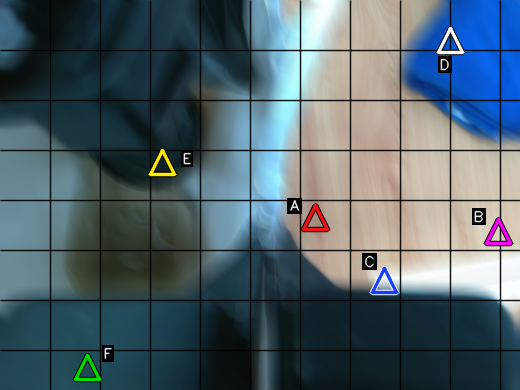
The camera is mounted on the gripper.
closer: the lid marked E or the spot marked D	the lid marked E
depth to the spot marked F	3.1 cm
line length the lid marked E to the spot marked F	27.9 cm
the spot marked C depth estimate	39.7 cm
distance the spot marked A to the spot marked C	10.8 cm
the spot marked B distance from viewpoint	41.4 cm
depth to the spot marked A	39.8 cm
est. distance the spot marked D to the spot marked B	23.4 cm
